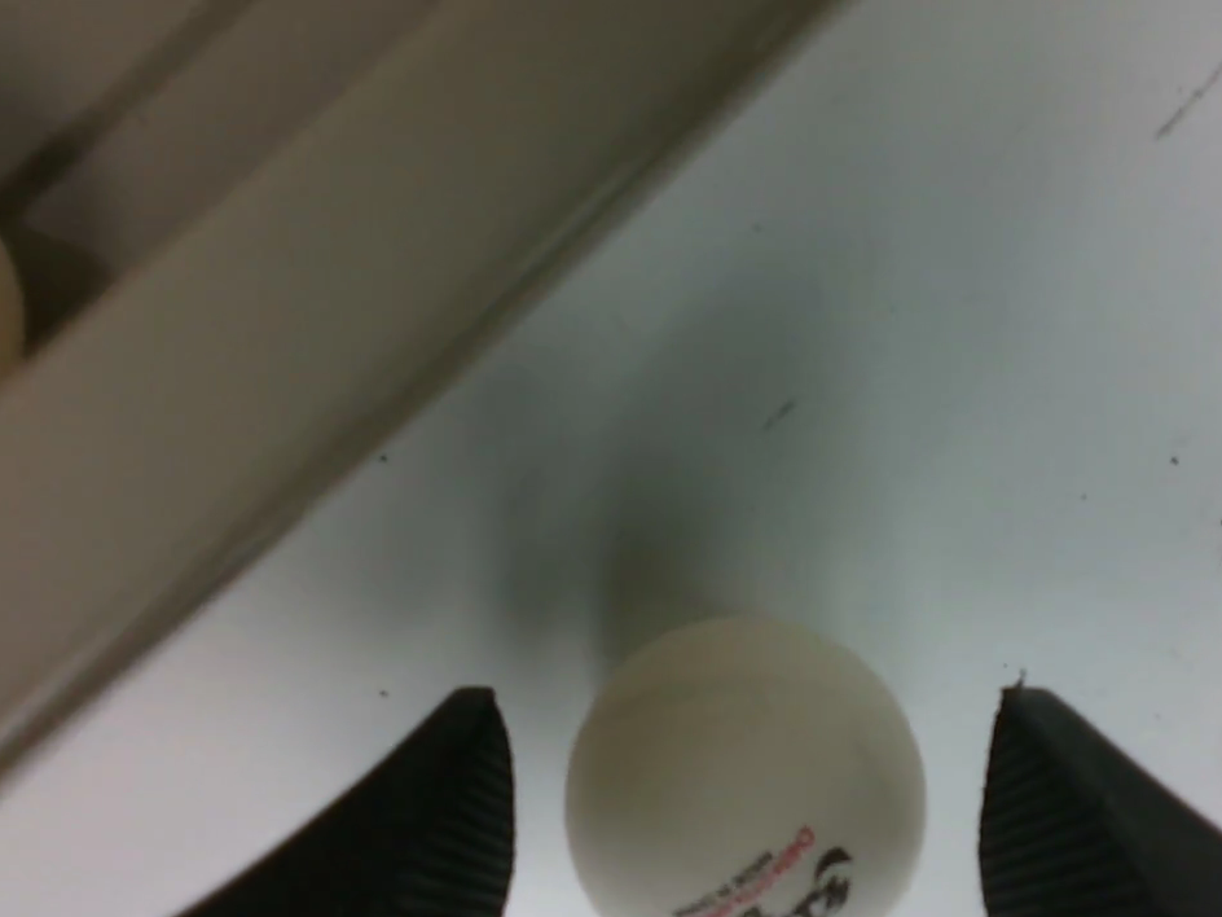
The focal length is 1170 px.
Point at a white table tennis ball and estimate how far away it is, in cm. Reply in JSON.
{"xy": [742, 779], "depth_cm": 11.2}
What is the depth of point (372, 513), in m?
0.146
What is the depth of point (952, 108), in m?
0.156
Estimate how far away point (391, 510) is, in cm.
14.6
